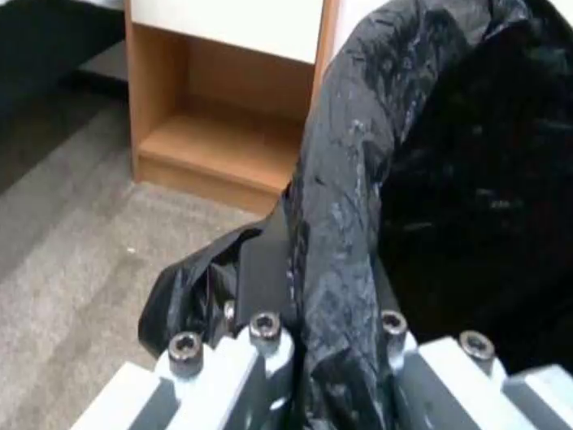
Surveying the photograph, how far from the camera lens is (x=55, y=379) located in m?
0.540

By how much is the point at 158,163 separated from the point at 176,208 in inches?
3.79

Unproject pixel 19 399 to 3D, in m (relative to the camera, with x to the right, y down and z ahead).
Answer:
(-0.361, 0.187, 0.509)

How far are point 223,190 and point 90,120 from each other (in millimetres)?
467

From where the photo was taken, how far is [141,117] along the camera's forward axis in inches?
34.57

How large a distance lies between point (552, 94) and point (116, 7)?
34.48 inches

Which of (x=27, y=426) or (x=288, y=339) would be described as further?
(x=27, y=426)

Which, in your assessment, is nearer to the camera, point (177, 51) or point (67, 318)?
point (67, 318)

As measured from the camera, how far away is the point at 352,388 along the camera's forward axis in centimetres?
8.6

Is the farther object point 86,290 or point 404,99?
point 86,290

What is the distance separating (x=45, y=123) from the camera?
3.371 feet

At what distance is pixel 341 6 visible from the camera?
103.2cm

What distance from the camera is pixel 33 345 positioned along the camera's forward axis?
0.571m

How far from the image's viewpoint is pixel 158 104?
3.125ft

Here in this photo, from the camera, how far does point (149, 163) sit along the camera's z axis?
2.956 ft

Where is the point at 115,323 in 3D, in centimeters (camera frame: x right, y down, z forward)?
(-27.8, 13.3, 62.7)

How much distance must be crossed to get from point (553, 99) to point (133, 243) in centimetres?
72.2

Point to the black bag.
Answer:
(348, 267)
